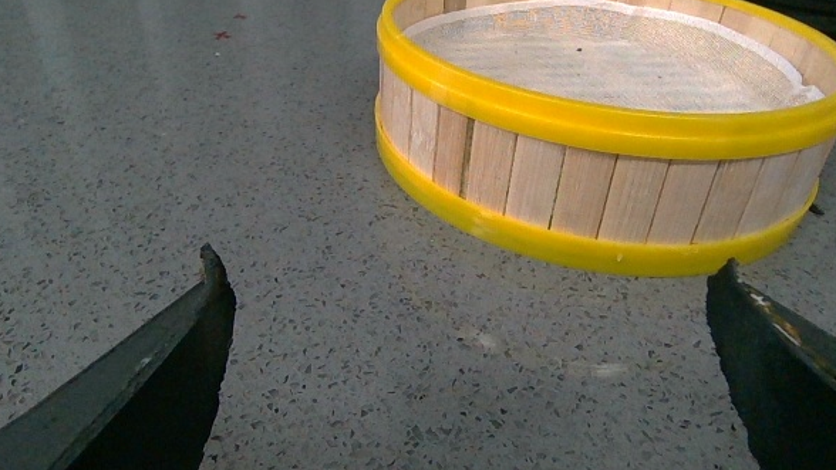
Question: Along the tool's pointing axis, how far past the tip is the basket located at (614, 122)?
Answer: 3.6 inches

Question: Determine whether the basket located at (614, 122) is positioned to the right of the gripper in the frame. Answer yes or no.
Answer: yes

